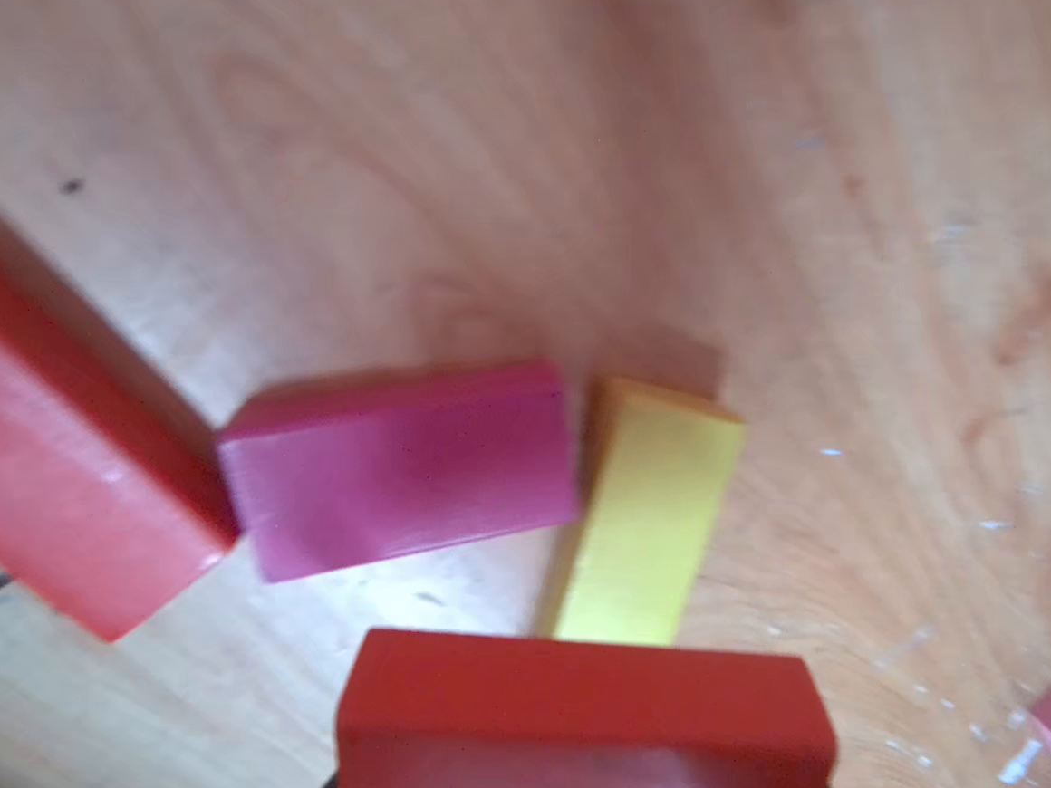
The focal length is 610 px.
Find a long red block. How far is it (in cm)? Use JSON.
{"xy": [537, 763], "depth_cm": 7.3}
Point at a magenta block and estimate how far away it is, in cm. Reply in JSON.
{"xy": [398, 468], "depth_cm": 11.1}
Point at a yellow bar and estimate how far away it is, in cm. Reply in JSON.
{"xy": [664, 442], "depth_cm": 12.3}
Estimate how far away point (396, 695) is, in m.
0.074
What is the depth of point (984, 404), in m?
0.160
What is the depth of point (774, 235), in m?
0.128
